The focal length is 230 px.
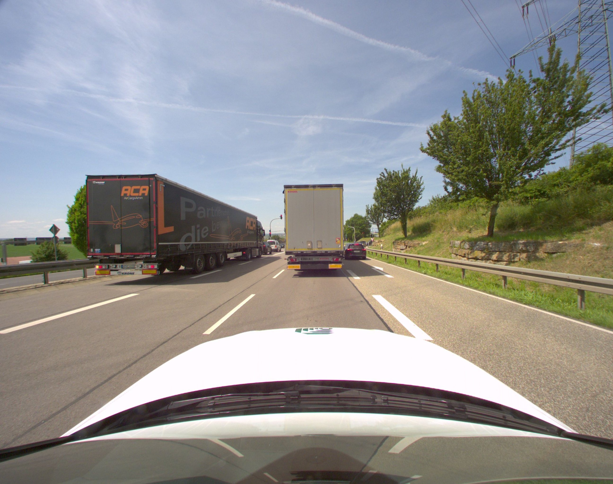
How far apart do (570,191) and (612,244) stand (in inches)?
258

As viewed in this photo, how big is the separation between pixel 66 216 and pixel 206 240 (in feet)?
84.3

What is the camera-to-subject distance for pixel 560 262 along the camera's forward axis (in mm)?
7948

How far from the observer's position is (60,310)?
531 centimetres

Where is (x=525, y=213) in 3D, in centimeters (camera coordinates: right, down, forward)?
(1149, -141, 1230)

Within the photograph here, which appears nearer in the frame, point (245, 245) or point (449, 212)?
point (245, 245)

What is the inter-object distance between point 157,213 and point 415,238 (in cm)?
2017

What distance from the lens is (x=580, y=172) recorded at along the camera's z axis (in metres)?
11.6

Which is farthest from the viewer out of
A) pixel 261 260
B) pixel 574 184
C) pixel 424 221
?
pixel 424 221

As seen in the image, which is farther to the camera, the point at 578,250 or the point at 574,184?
the point at 574,184

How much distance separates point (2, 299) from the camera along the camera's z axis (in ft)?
20.9

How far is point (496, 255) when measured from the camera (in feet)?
33.6

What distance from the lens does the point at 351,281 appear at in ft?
28.7

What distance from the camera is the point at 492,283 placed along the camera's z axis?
781 centimetres

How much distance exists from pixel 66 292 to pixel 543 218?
64.7ft

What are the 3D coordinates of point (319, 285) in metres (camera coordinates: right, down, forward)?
(0.31, 1.54, 7.92)

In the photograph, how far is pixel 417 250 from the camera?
19021 millimetres

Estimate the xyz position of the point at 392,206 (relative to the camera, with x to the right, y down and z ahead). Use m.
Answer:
(7.92, -3.28, 22.16)

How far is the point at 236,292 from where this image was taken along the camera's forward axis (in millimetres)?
7013

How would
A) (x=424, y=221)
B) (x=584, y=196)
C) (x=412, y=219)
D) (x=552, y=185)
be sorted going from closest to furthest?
(x=584, y=196), (x=552, y=185), (x=424, y=221), (x=412, y=219)

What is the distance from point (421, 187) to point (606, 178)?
11513 millimetres

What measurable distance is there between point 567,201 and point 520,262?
472 centimetres

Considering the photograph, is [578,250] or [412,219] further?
[412,219]
